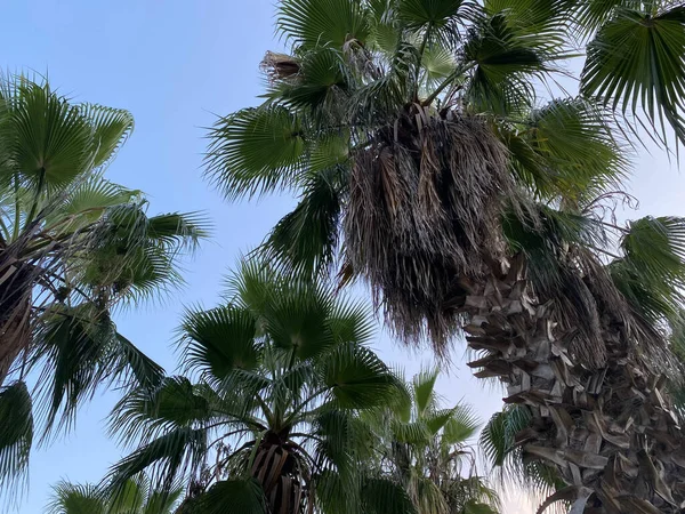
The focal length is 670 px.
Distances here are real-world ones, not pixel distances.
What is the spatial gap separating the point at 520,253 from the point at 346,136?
173 cm

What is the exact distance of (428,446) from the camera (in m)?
8.76

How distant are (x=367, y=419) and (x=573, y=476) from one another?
2528 mm

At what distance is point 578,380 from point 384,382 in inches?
80.0

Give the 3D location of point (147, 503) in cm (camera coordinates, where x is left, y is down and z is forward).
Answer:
(185, 234, 640)

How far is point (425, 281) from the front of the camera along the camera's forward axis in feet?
16.1

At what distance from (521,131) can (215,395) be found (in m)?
3.64

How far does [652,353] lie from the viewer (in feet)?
17.2

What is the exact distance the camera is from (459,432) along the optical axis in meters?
9.54

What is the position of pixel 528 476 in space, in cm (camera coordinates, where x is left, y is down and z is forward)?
(-189, 223, 686)

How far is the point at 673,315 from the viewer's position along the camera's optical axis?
18.8 feet

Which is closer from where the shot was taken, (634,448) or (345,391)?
(634,448)

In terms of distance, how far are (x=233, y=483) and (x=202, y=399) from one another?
92 cm

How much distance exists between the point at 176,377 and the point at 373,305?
2136 mm

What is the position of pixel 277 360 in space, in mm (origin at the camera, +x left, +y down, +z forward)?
(639, 1024, 6680)

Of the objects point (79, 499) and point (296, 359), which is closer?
point (296, 359)

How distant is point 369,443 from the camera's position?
19.4 ft

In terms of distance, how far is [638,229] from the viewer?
5.78m

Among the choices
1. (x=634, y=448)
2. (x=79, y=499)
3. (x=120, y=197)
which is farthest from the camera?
(x=79, y=499)

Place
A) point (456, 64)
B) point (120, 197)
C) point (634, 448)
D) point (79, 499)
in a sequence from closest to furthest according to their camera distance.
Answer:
point (634, 448)
point (456, 64)
point (120, 197)
point (79, 499)

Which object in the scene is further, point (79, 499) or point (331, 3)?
point (79, 499)

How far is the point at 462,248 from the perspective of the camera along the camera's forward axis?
4.90m

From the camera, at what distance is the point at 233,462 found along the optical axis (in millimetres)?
6227
